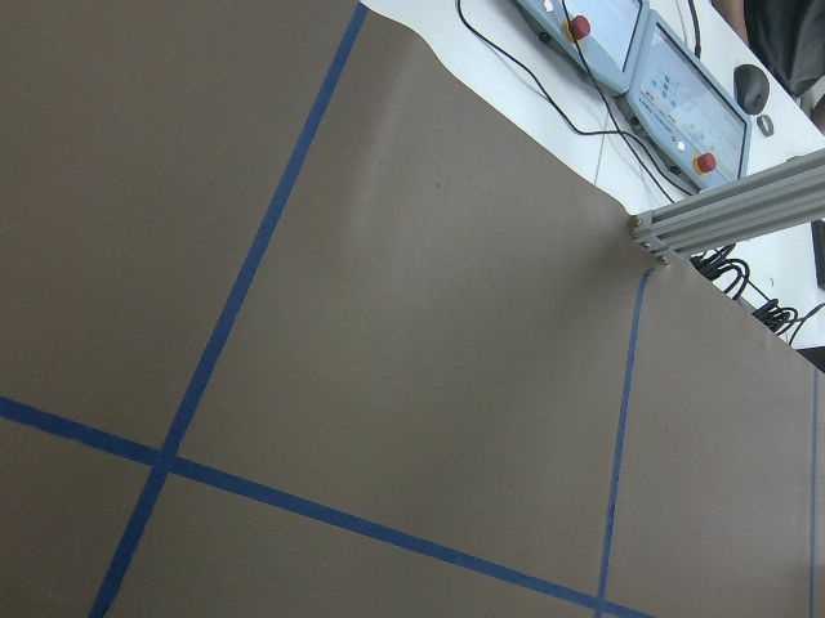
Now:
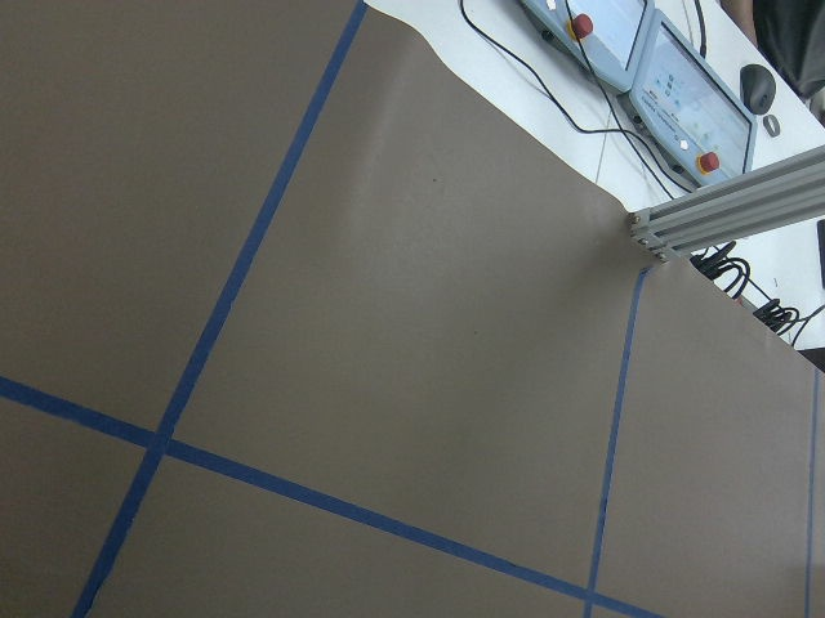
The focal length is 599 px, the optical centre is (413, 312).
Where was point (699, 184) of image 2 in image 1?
[698, 186]
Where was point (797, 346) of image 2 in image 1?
[795, 346]
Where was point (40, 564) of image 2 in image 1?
[43, 590]
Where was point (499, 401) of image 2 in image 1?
[506, 408]
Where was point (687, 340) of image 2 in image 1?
[690, 343]
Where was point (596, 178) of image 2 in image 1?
[595, 179]
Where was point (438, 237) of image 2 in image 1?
[443, 243]
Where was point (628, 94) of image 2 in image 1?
[625, 96]
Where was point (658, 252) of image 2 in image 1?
[660, 255]
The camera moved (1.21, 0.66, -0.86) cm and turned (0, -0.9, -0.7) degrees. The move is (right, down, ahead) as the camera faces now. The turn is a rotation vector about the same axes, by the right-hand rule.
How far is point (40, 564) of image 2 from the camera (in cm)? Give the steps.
In image 1: (43, 590)
Lens distortion: small
Without the rotation = (43, 590) rotated by (0, 0.9, 0.7) degrees = (53, 583)
Disparity in y = 583 − 564 = 19 px
Pixels from centre = 583 − 312 = 271 px
Depth = (focal length × move down − pixels from centre × move ahead) ÷ disparity = (599 × 0.66 − 271 × (-0.86)) ÷ 19 = (395.34 − (-233.06)) ÷ 19 = 628.4 ÷ 19 = 33.1 cm
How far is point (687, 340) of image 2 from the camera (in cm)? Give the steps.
In image 1: (690, 343)
Lens distortion: small
Without the rotation = (690, 343) rotated by (0, 0.9, 0.7) degrees = (701, 347)
Disparity in x = 701 − 687 = 14 px
Pixels from centre = 701 − 413 = 288 px
Depth = (focal length × move right − pixels from centre × move ahead) ÷ disparity = (599 × 1.21 − 288 × (-0.86)) ÷ 14 = (724.79 − (-247.68)) ÷ 14 = 972.47 ÷ 14 = 69.5 cm
